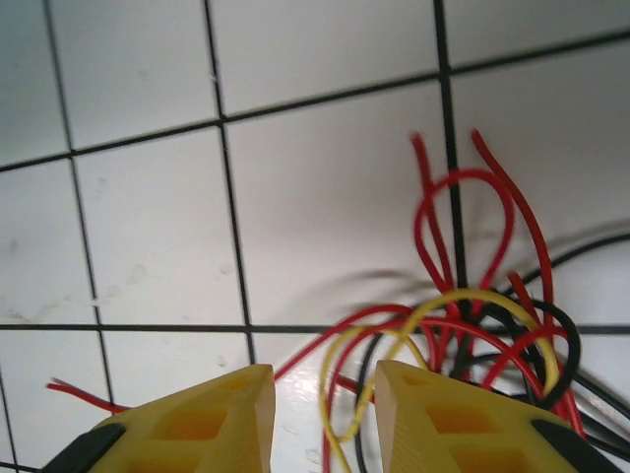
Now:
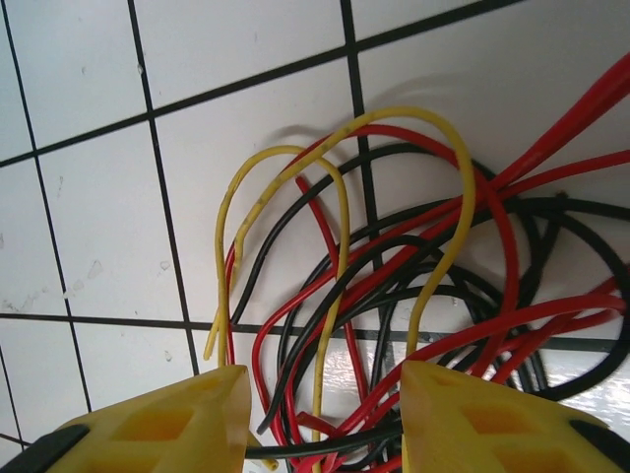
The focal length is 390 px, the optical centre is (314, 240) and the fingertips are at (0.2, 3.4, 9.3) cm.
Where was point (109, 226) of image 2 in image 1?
[160, 230]
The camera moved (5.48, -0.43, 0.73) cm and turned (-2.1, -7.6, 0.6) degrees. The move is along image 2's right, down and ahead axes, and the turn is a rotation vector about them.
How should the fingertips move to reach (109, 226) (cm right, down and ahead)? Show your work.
Match in image 1: (160, 230)
Lens distortion: small
Corrected for the turn = (160, 230) rotated by (2.1, 7.6, -0.6) degrees = (217, 218)
Shift in x = 217 - 109 = 108 px
Pixels from centre = 217 - 314 = -97 px
Depth = (focal length * move right - pixels from centre * move ahead) / shift = (390 * 5.48 - (-97) * 0.73) / 108 = (2137.2 - (-70.81)) / 108 = 2208.01 / 108 = 20.4 cm
Right of the camera = (x - centre x) * depth / focal length = (109 - 314) * 20.4 / 390 = -10.7 cm
Down from the camera = (y - centre y) * depth / focal length = (226 - 240) * 20.4 / 390 = -0.7 cm
Offset = (right, down, depth) - fingertips = (-10.7, -0.7, 20.4) - (0.2, 3.4, 9.3) = (-10.9, -4.1, 11.1) cm
Would the fingertips close on that exact spot? no
